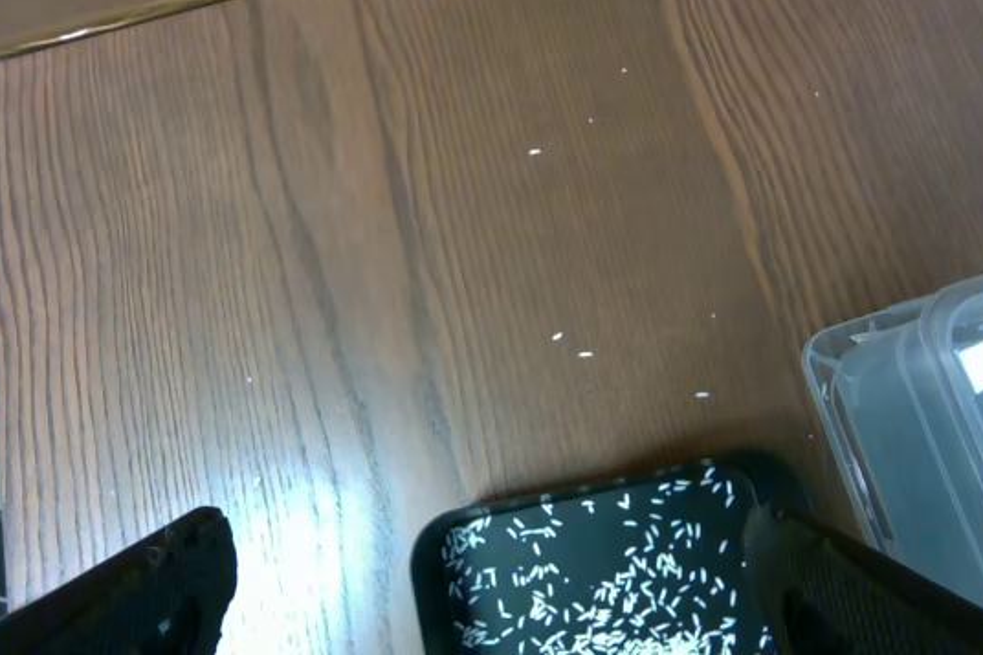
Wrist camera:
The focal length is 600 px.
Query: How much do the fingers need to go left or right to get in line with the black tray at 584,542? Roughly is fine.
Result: It comes to 5 cm right.
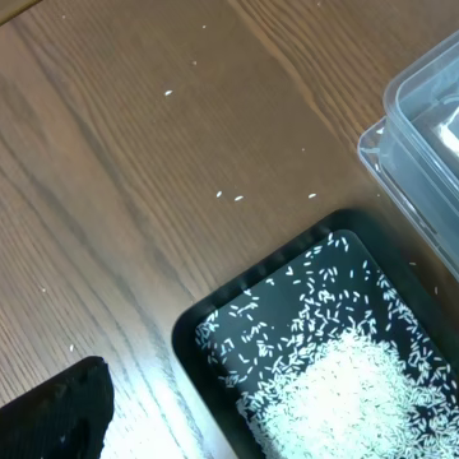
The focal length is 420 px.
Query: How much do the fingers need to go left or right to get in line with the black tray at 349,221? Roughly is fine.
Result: It comes to 6 cm right.
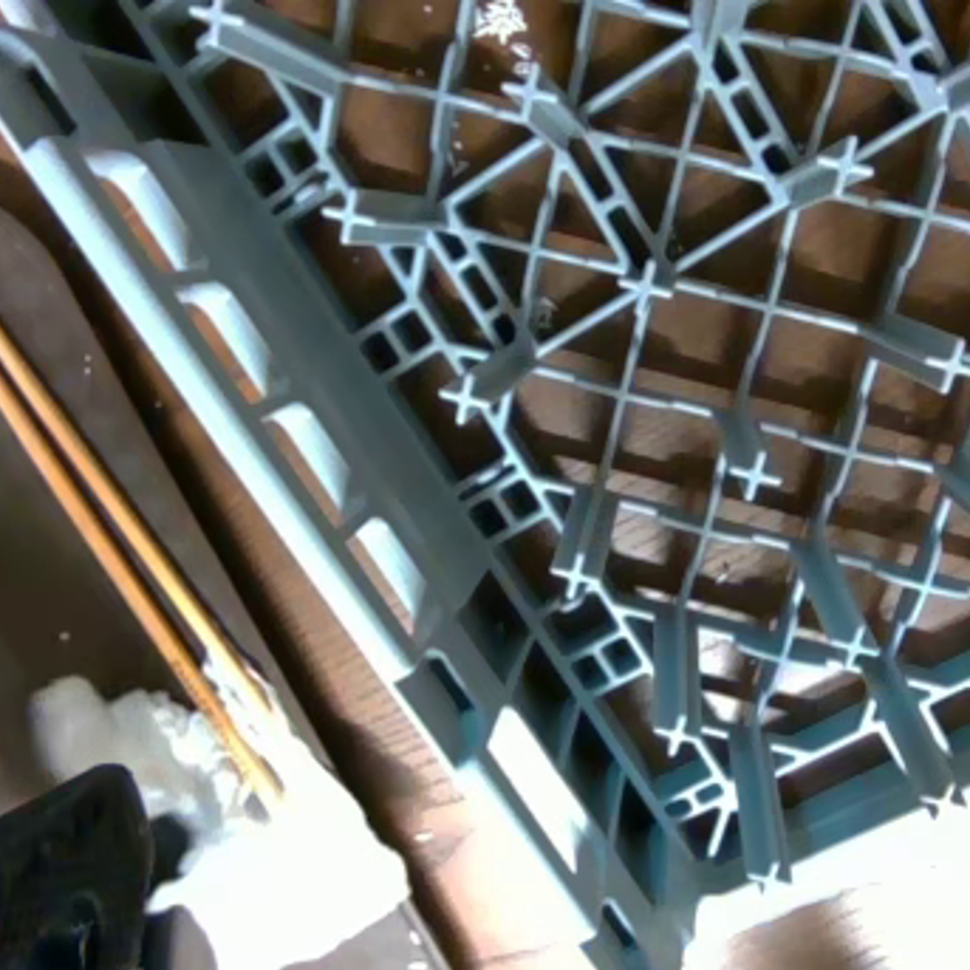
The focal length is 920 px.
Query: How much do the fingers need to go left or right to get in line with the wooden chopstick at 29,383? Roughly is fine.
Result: It comes to 20 cm left.
